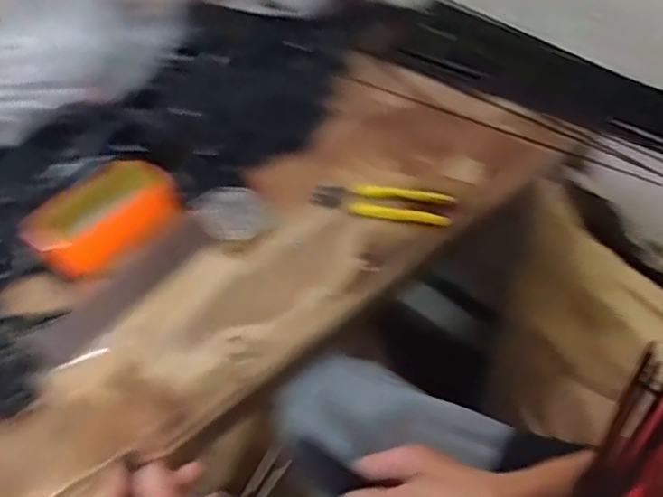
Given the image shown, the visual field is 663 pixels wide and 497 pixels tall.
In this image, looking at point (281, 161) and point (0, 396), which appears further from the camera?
point (281, 161)

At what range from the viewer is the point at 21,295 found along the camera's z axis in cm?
63.9

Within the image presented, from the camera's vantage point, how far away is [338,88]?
2.854 feet

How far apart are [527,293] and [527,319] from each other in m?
0.04

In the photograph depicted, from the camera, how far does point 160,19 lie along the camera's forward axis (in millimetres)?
873

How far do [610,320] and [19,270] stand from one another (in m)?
0.66

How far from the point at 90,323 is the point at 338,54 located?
0.56 meters

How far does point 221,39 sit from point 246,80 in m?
0.10

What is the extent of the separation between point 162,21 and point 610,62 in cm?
63.2

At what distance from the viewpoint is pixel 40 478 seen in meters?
0.51

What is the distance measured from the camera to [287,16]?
96.3cm

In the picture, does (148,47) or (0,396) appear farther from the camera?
(148,47)

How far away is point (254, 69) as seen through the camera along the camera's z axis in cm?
84.8

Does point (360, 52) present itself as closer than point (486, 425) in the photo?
No

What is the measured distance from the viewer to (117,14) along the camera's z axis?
817 millimetres

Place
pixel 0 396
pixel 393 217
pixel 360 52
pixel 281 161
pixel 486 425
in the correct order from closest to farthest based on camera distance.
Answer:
pixel 0 396
pixel 486 425
pixel 393 217
pixel 281 161
pixel 360 52

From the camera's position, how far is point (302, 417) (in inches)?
23.95

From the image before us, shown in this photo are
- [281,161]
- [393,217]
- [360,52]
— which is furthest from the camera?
[360,52]

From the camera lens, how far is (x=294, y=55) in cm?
89.2

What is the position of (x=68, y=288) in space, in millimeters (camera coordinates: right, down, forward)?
(-286, 44, 651)

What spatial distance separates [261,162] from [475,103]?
306 millimetres

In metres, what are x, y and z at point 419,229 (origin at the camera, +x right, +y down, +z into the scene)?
(0.101, -0.022, 0.690)

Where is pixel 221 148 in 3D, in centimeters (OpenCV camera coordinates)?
(-14.6, -13.3, 79.6)
